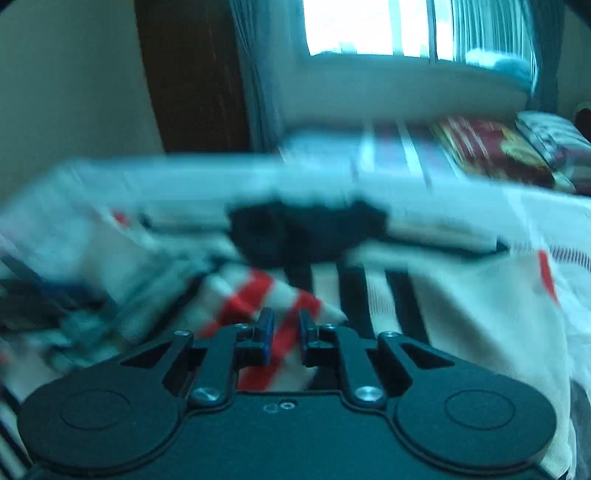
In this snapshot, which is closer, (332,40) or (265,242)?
(265,242)

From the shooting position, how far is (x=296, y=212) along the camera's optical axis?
0.28 metres

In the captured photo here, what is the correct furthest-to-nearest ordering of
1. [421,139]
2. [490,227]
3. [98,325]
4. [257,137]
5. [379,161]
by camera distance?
1. [257,137]
2. [421,139]
3. [379,161]
4. [490,227]
5. [98,325]

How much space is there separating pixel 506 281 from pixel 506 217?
13.7cm

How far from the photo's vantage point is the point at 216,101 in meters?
1.63

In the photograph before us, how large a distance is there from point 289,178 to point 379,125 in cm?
144.6

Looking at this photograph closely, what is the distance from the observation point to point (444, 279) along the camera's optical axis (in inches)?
7.22

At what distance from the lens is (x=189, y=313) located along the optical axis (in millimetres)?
181

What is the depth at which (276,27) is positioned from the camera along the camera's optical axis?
1.23m

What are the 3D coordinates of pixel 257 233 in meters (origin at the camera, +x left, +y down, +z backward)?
(0.031, -0.018, -0.261)

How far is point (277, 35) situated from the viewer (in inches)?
50.10

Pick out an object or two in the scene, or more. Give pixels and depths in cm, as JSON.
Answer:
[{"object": "sweater", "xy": [461, 313], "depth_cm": 15.8}]

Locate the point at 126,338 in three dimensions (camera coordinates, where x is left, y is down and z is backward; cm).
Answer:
(11.9, 6.3, -16.8)

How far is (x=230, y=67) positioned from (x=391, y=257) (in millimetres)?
1788

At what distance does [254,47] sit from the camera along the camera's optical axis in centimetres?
125.2

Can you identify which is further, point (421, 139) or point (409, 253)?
point (421, 139)

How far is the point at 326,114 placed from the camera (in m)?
1.56

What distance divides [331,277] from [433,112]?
1701mm
